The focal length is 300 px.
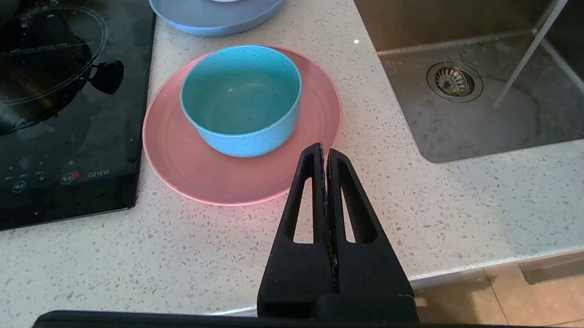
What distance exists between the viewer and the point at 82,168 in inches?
12.80

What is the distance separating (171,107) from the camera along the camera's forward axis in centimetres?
33.7

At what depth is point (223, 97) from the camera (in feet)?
1.127

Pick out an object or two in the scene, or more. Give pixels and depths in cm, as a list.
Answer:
- salmon plate (191,168): 31.0 cm

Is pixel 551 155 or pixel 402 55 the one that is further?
pixel 402 55

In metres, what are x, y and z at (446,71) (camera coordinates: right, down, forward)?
(0.338, -0.214, 0.642)

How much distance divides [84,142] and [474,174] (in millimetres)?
433

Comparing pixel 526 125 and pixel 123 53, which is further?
pixel 526 125

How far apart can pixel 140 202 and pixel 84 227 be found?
59 millimetres

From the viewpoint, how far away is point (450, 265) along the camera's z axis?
10.32 inches

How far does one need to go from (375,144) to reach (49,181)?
35.9cm

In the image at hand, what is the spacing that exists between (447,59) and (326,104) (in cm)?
48.6

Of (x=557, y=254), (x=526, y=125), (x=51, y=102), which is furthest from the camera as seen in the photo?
(x=526, y=125)

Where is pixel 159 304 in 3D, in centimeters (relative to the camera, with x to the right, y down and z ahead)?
(-11.9, 12.2, 26.3)

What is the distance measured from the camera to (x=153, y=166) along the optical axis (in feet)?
0.983

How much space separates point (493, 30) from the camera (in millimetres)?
682

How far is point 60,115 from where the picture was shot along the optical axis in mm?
362

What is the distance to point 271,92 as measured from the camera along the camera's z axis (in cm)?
34.1
